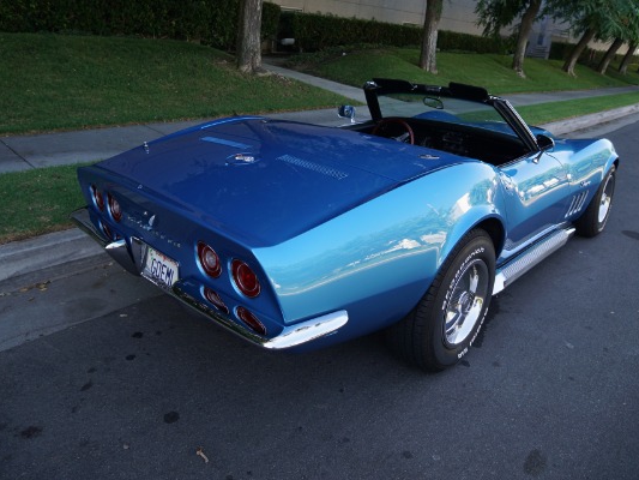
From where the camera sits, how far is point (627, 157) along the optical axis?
8.82 meters

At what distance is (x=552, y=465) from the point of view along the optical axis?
231 cm

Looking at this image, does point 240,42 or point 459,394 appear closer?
point 459,394

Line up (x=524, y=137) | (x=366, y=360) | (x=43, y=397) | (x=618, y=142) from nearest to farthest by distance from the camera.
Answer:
(x=43, y=397), (x=366, y=360), (x=524, y=137), (x=618, y=142)

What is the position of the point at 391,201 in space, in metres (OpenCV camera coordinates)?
(0.30, -0.16, 2.34)

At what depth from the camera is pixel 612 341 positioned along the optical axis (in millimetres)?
3324

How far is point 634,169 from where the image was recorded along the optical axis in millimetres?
8017

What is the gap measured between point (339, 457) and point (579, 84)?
23370 millimetres

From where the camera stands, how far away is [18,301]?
3270mm

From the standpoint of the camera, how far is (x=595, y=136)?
10544 mm

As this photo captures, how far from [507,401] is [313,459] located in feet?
3.44

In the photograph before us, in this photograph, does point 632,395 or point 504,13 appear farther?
point 504,13

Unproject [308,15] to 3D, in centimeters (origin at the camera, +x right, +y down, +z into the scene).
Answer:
(-34, -706, 1737)

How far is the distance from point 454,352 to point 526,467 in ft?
2.27

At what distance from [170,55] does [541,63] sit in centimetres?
1920

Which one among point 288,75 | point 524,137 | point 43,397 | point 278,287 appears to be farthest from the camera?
point 288,75

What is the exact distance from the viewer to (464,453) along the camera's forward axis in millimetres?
2343

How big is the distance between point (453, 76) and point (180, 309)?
1412 centimetres

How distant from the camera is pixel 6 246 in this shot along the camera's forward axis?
352 centimetres

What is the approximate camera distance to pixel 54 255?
143 inches

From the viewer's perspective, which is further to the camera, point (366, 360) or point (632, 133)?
point (632, 133)

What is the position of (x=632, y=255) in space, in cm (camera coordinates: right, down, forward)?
(266, 13, 471)

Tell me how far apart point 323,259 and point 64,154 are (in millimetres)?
4714
